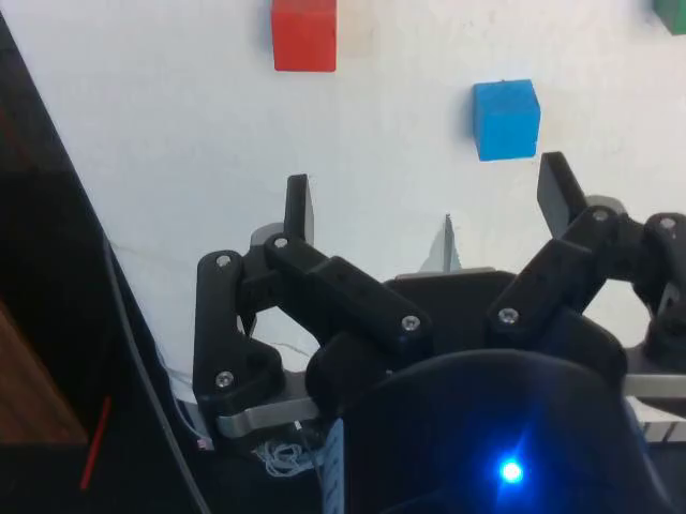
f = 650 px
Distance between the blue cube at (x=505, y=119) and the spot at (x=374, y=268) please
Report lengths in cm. 26.1 centimeters
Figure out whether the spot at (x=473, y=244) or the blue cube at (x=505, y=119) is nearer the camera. the blue cube at (x=505, y=119)
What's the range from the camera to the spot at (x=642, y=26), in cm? 54.1 centimeters
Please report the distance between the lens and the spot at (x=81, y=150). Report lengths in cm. 64.7 centimeters
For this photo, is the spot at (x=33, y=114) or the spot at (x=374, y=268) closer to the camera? the spot at (x=374, y=268)
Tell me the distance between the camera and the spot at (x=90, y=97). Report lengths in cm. 60.4 centimeters
